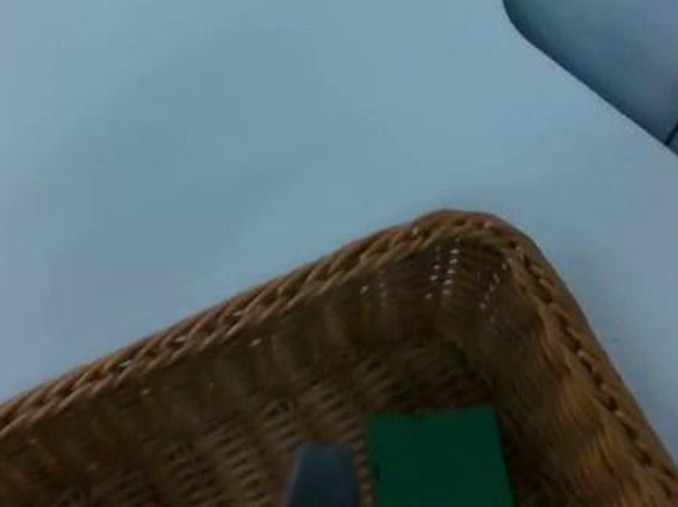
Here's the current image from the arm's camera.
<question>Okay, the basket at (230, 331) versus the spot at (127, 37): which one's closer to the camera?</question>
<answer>the basket at (230, 331)</answer>
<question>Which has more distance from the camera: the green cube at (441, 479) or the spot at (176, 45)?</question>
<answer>the spot at (176, 45)</answer>
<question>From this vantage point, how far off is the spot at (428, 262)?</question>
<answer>about 15.3 in</answer>
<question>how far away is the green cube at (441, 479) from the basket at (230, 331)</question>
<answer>about 3.8 in</answer>
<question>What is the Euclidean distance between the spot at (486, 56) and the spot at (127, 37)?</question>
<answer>about 7.3 in</answer>
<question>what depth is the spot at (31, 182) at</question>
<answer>about 18.2 in</answer>
